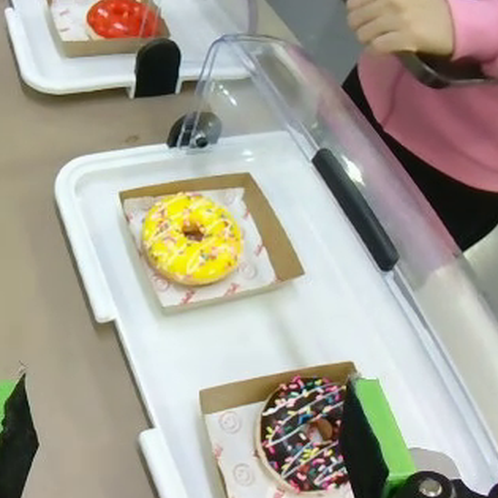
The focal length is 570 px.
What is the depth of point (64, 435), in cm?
42.1
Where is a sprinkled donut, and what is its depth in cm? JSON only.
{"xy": [302, 415], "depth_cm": 41.9}
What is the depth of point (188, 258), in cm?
50.1
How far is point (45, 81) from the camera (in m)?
0.62
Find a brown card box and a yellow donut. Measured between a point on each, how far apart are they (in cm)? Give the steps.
Brown card box: pixel (280, 252), depth ≈ 53.3 cm
Yellow donut: pixel (193, 241), depth ≈ 51.3 cm
Difference across the image ≈ 8.3 cm
Depth difference = 53.3 - 51.3 = 2.0 cm
Distance = sqrt(difference across the image^2 + depth difference^2) = sqrt(8.3^2 + 2.0^2) = 8.5 cm
